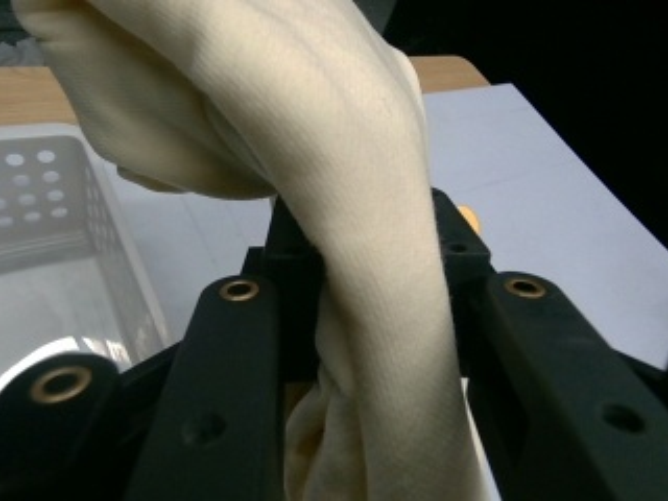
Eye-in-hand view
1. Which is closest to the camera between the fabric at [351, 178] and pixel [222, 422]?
pixel [222, 422]
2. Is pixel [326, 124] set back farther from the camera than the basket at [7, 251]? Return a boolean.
false
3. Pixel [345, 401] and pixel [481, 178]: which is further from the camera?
pixel [481, 178]
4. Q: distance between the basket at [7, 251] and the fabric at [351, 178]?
approx. 286mm
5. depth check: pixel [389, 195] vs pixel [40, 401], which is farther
pixel [389, 195]
